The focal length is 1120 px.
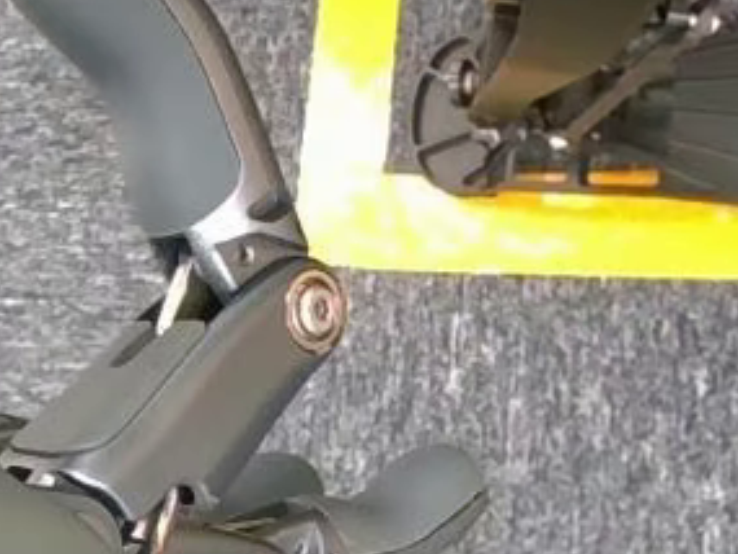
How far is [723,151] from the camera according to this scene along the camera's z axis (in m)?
0.66

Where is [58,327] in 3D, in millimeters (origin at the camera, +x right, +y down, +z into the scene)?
(-253, 41, 893)

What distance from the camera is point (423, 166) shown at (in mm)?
741

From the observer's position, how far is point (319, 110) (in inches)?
31.74

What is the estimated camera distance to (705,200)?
0.67 meters

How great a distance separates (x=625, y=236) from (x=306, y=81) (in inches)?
10.29

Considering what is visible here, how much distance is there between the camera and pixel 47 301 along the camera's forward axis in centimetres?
90.2

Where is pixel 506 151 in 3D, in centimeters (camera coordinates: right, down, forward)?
(8.3, -7.8, 69.5)

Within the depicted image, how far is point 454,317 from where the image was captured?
2.422 feet

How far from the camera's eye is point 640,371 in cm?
68.2

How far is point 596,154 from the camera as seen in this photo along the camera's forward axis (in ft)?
2.22

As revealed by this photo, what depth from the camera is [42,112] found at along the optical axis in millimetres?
934

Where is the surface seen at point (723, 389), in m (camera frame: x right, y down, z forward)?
(0.198, 0.062, 0.661)
